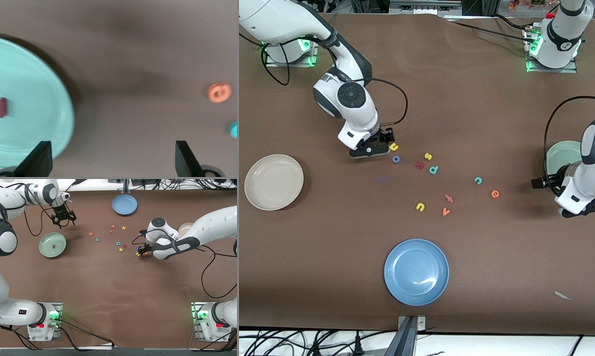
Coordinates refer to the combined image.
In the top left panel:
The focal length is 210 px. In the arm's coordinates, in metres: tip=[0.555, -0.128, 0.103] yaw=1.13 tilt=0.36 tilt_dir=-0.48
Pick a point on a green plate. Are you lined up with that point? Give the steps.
Green plate: pixel (34, 91)
Going straight down, the gripper lands at: (119, 78)
Gap right in the image ≈ -0.109 m
Gap up in the image ≈ -0.014 m
Image right, in the arm's axes = (cos(yaw), sin(yaw)) = (cos(1.13), sin(1.13)) = (0.427, 0.904)
Image up, in the arm's axes = (-sin(yaw), cos(yaw)) = (-0.904, 0.427)
Move = gap right × image right + gap up × image up = -0.109 × (0.427, 0.904) + (-0.014) × (-0.904, 0.427) = (-0.034, -0.105) m
Target = tip + move = (0.555, -0.128) + (-0.034, -0.105) = (0.521, -0.233) m
Length of the move = √((-0.034)² + (-0.105)²) = 0.110 m
Lined up (within 0.02 m)? 0.110 ≥ 0.02, so no
